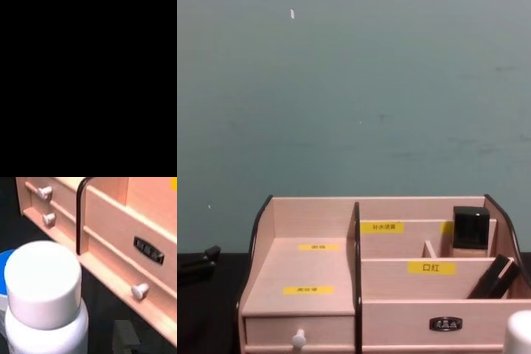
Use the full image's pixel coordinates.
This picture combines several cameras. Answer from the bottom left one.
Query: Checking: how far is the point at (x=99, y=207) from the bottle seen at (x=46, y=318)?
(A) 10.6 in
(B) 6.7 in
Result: B
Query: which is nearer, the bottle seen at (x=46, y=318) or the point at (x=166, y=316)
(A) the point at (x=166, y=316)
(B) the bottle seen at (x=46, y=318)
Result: B
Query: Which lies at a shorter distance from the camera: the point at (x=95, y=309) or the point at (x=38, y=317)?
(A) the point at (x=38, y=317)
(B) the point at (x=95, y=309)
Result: A
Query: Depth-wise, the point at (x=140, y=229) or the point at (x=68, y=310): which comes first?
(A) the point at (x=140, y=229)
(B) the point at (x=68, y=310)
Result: B
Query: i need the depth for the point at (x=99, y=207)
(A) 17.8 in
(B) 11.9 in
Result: B
